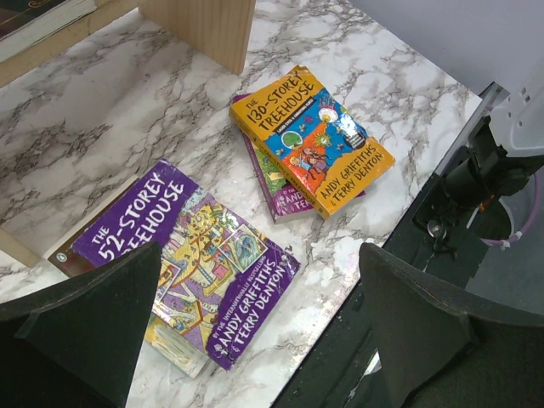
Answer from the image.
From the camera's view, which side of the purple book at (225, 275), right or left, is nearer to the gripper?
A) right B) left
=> A
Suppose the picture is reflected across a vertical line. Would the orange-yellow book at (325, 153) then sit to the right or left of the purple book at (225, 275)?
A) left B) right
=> A
